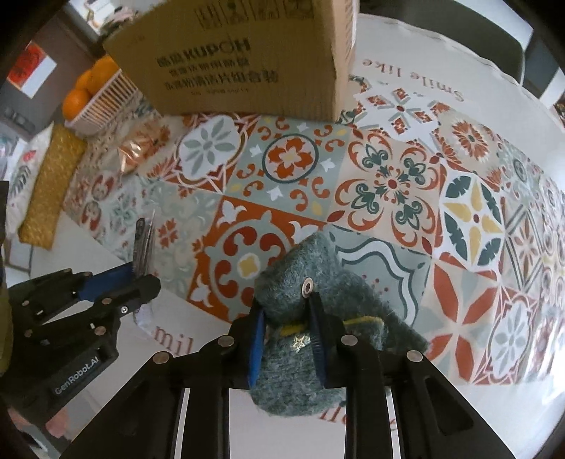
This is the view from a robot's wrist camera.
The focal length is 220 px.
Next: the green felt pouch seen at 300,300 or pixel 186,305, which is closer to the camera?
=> The green felt pouch seen at 300,300 is nearer the lens.
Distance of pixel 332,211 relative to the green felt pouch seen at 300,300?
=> It comes to 3.3 inches.
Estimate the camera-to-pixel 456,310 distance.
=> 5.2 inches.
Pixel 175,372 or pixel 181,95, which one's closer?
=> It's pixel 175,372.
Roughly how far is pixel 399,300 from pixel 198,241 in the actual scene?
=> They're about 6.8 inches apart.
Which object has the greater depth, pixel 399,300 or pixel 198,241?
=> I'd go with pixel 198,241.
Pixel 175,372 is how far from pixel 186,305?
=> Around 4.8 inches, point to point.
